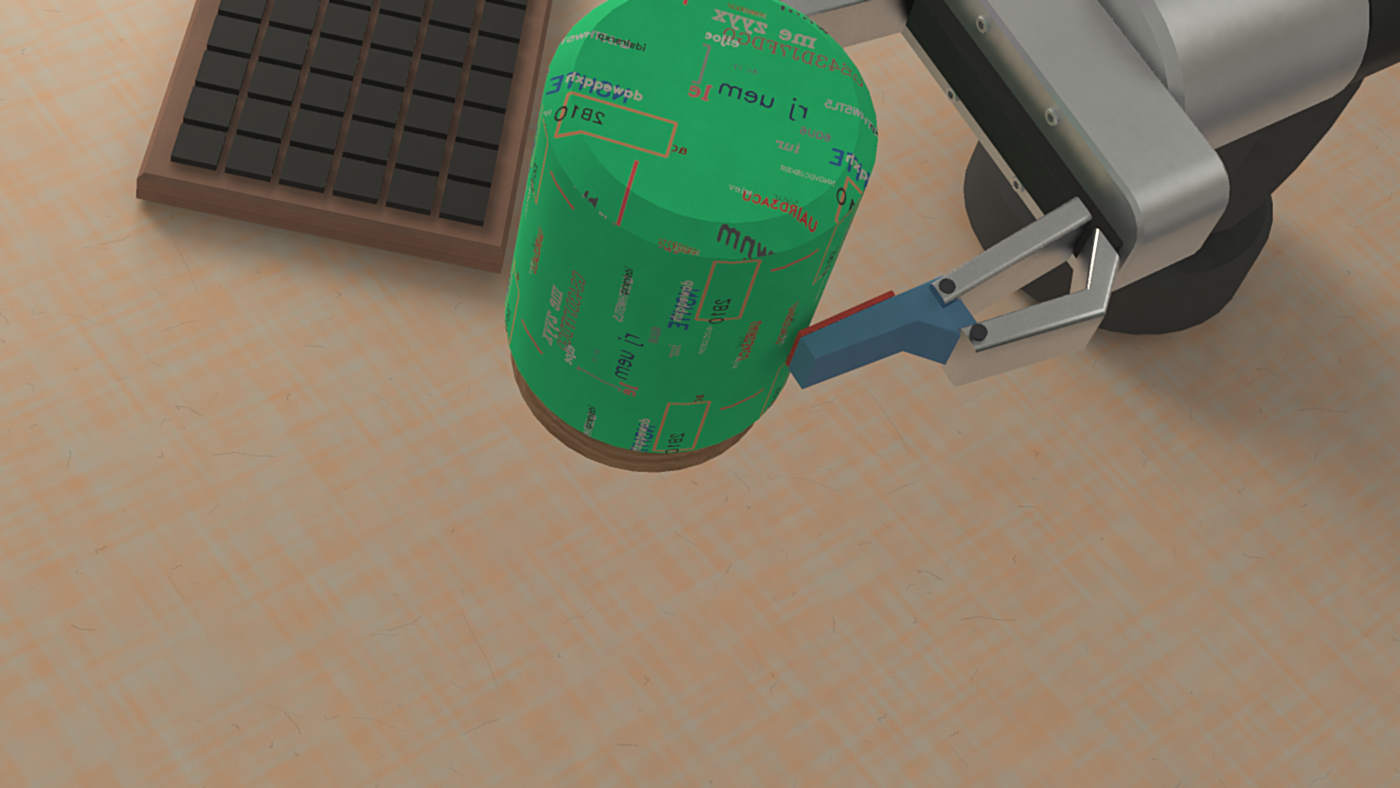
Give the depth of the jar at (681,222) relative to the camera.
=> about 52.9 centimetres
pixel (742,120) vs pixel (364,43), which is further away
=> pixel (364,43)
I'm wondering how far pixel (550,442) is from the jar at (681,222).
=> about 26.3 centimetres
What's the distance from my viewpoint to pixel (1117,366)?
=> about 85.9 centimetres
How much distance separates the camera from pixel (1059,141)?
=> about 62.2 centimetres
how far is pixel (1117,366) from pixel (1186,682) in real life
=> about 13.5 centimetres
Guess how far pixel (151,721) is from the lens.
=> about 68.7 centimetres
